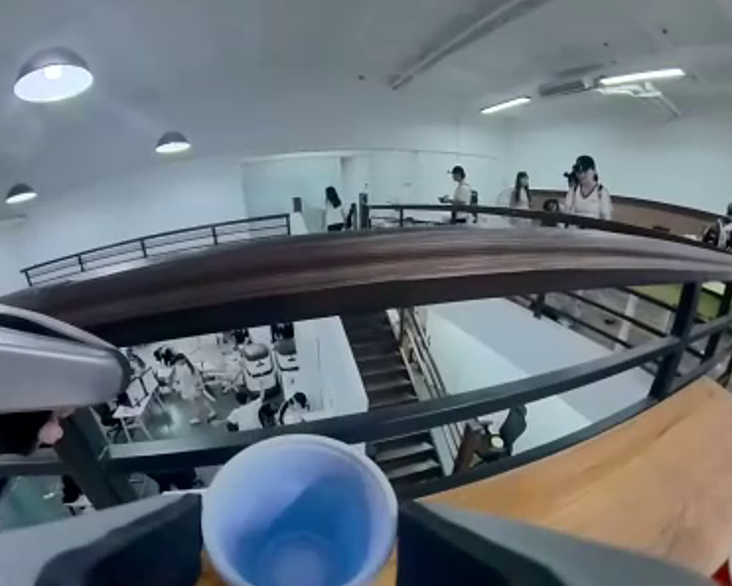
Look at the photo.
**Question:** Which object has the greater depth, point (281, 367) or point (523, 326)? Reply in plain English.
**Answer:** Point (281, 367) is deeper.

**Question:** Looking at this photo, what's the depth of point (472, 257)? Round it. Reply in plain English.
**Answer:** 0.3 metres or so.

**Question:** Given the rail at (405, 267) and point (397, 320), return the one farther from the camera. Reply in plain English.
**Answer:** Point (397, 320) is further away.

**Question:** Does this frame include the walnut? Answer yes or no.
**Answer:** No.

